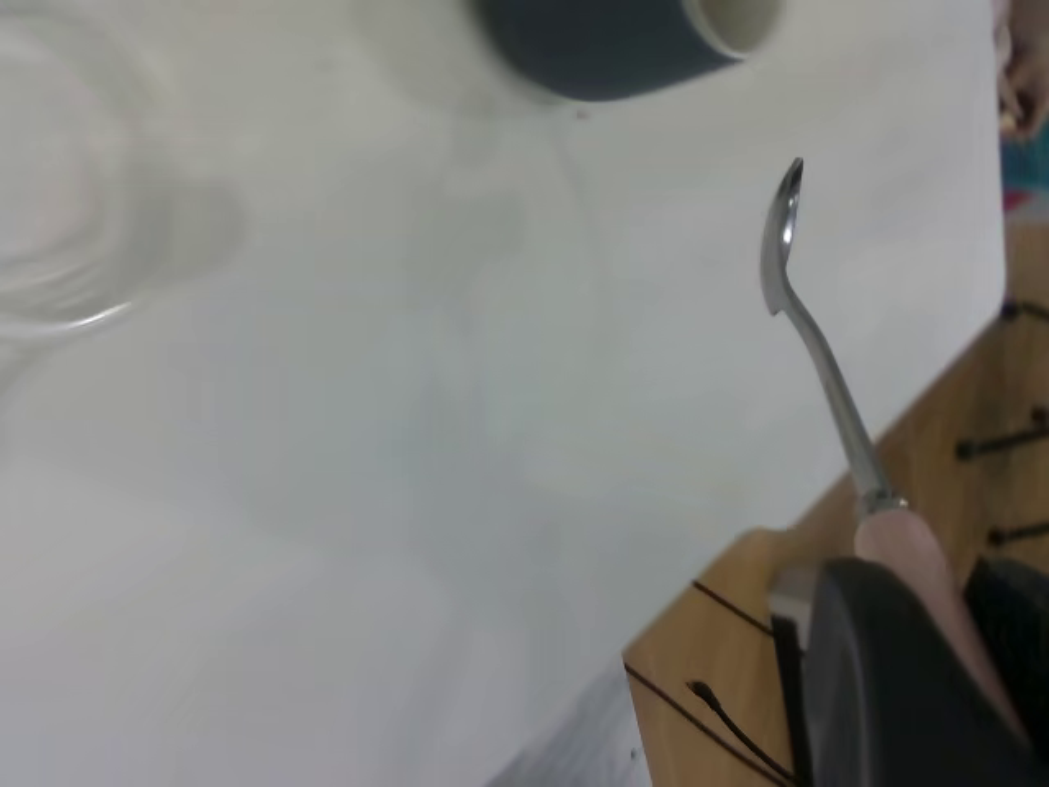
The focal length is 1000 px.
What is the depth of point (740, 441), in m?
0.55
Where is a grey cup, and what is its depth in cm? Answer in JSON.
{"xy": [631, 41], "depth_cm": 34.0}
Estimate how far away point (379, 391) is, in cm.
35.7
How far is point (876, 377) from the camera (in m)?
0.67
